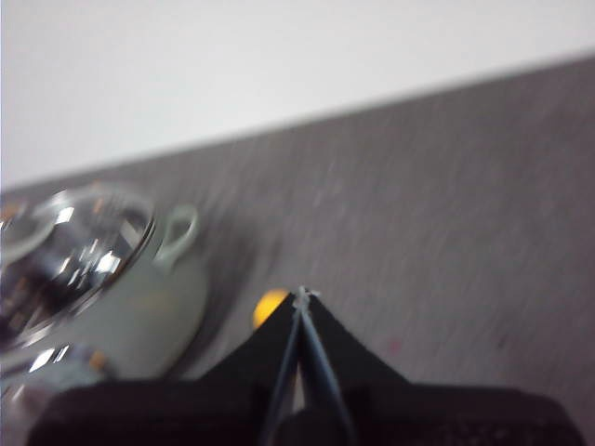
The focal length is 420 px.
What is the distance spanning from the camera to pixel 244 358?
0.09 metres

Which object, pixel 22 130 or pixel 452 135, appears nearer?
pixel 452 135

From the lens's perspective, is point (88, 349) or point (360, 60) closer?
point (88, 349)

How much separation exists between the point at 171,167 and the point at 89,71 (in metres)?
0.22

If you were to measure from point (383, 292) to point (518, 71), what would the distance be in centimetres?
48.9

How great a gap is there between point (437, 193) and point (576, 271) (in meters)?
0.18

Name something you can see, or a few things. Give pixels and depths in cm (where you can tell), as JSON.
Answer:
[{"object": "dark grey table", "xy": [437, 232], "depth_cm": 46.5}, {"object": "yellow-orange corn cob", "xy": [270, 305]}]

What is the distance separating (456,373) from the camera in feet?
1.12

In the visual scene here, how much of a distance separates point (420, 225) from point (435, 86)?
34.9 centimetres

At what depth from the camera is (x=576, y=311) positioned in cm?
35.1

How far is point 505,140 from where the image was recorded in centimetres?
55.1

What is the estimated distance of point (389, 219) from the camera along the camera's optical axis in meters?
0.51

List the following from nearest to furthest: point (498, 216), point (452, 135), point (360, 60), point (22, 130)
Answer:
point (498, 216) → point (452, 135) → point (360, 60) → point (22, 130)

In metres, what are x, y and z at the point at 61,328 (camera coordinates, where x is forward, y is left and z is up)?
(0.333, 0.192, -0.085)

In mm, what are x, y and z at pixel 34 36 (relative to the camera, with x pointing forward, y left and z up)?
(739, 477, 327)

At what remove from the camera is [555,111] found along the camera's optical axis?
564 millimetres

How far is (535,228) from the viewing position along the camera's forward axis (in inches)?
16.90

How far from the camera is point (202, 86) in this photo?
0.77 metres
